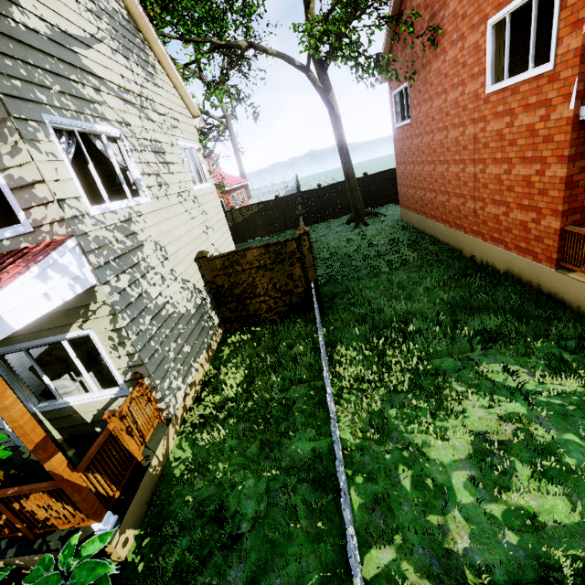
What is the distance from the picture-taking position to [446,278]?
866 cm

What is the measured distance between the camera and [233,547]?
11.9ft

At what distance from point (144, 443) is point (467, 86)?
36.0ft

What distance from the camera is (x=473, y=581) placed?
2.88m

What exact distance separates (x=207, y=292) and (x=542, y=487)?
24.9 feet

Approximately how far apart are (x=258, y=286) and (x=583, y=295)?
7.07 m

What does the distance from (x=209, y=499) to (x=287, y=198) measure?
1814cm

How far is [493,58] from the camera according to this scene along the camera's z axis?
21.8 ft

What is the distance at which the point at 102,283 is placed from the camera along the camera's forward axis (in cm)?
445

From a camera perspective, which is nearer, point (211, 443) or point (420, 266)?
point (211, 443)

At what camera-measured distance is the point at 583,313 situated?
18.7 ft

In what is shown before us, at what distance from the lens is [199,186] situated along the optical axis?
31.7 feet

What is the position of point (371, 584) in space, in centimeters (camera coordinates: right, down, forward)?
(82, 303, 303)

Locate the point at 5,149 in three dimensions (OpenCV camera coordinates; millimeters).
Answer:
(-3622, -1802, 3686)

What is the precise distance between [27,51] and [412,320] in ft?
27.1

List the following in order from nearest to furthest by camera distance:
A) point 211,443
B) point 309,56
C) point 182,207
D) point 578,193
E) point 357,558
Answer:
point 357,558
point 211,443
point 578,193
point 182,207
point 309,56

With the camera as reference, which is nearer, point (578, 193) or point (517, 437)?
point (517, 437)

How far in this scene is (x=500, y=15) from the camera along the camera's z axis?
6102 millimetres

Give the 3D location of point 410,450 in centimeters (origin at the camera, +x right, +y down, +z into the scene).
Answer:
(169, 226, 418)

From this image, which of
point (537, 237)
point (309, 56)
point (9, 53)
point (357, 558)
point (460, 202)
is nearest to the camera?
point (357, 558)

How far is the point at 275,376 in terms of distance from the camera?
6344 millimetres

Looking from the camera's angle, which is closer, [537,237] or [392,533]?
[392,533]

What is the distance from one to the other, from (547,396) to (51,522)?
7.22m
